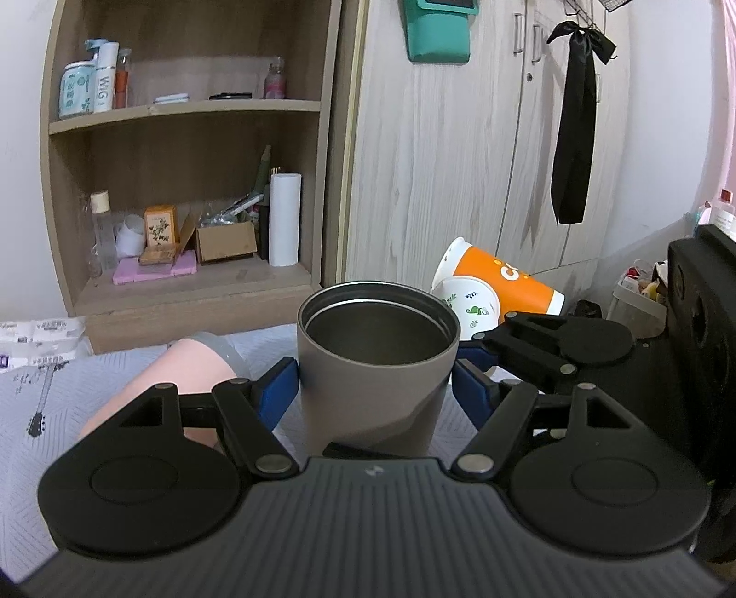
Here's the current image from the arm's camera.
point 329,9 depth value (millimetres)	433
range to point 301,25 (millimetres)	548
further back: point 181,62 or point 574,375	point 181,62
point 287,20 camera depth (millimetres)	608
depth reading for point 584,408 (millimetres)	74
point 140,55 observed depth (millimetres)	490
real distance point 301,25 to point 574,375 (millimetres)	749
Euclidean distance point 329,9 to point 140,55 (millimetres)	442
